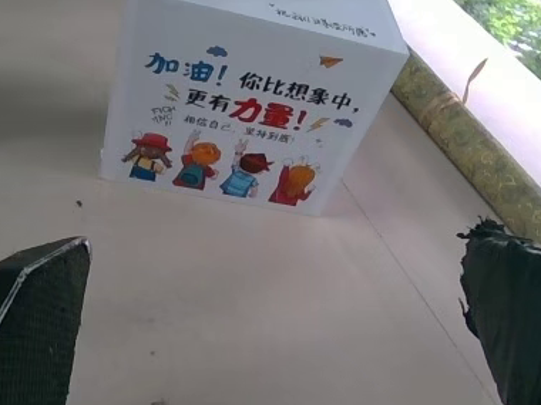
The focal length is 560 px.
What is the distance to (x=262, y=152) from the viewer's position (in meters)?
0.395

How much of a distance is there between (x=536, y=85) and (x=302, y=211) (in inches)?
15.04

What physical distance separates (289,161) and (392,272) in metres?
0.108

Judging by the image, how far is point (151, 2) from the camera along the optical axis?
1.059 feet

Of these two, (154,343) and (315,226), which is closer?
(154,343)

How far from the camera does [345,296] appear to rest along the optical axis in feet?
1.239

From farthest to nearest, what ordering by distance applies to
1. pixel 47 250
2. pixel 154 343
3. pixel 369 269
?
pixel 369 269 → pixel 154 343 → pixel 47 250

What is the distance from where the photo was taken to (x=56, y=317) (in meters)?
0.083

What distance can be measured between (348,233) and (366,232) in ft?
0.053

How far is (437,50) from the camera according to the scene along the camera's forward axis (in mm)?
644

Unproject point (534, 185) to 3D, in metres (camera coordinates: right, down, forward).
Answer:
(0.217, -0.014, 0.480)

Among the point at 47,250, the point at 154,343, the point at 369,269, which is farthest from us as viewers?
the point at 369,269

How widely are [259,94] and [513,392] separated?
29.9 cm

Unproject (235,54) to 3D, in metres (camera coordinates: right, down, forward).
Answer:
(-0.022, -0.091, 0.346)

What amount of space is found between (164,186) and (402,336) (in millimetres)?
191

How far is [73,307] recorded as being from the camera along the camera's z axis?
90mm

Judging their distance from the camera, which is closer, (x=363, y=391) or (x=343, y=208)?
(x=363, y=391)

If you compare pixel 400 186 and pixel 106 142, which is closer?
pixel 106 142

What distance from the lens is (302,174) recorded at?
0.408 meters

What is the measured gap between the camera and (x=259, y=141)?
38.9cm

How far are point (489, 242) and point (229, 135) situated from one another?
0.301 metres

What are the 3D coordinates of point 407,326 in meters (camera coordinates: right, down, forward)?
(0.090, 0.081, 0.375)

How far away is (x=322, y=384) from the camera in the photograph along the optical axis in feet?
1.060
